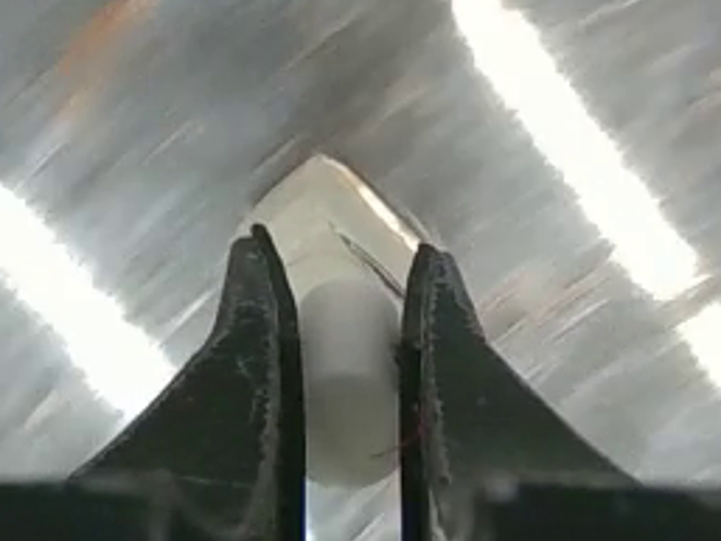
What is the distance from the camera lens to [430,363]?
0.111 meters

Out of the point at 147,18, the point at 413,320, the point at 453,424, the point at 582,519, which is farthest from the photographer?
the point at 147,18

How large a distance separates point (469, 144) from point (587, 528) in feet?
0.513

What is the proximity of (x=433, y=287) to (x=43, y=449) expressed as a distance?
10.3 centimetres

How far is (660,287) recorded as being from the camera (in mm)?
197

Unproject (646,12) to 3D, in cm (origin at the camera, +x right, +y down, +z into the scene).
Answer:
(4.8, -4.4, 18.1)

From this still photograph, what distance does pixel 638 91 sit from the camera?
18.5cm

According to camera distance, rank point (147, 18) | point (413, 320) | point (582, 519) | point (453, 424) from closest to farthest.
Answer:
point (582, 519) → point (453, 424) → point (413, 320) → point (147, 18)

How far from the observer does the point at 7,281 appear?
0.194 meters

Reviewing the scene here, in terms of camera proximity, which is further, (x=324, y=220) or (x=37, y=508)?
(x=324, y=220)

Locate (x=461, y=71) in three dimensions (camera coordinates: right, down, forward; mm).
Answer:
(17, -34, 184)

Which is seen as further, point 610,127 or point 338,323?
point 610,127

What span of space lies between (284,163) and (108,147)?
0.030 meters

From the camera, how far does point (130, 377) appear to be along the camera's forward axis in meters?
0.201

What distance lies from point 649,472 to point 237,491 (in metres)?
0.143

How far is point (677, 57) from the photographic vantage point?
183 millimetres

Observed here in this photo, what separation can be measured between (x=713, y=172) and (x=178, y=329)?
9.8 centimetres

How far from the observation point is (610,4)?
18.0 centimetres

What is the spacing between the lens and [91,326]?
0.198 metres

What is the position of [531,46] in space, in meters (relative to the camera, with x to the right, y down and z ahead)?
(0.029, -0.038, 0.182)

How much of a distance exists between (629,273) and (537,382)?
2.6 cm

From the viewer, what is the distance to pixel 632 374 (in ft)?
0.666

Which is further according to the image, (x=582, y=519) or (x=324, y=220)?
(x=324, y=220)
